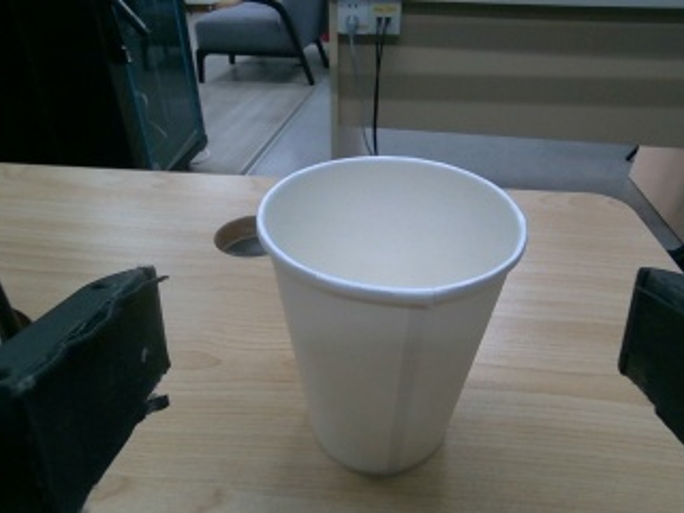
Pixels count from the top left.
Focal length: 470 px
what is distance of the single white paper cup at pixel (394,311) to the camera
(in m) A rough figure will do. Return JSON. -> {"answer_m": 0.11}
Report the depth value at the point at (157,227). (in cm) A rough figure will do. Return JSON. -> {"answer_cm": 30}
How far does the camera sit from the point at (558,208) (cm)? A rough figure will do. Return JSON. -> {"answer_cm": 32}
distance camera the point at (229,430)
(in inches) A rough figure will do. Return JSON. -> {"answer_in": 7}
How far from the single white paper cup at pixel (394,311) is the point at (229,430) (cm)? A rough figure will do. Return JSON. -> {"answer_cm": 10}
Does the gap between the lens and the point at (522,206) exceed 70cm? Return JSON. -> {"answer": false}
